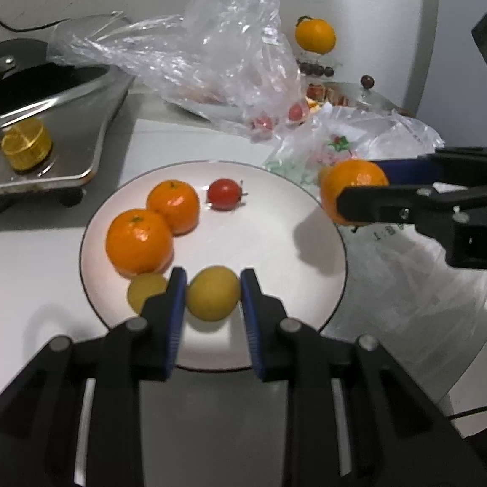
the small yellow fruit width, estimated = 0.023 m
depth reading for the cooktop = 0.140 m
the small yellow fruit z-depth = 0.107 m
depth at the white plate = 0.194 m
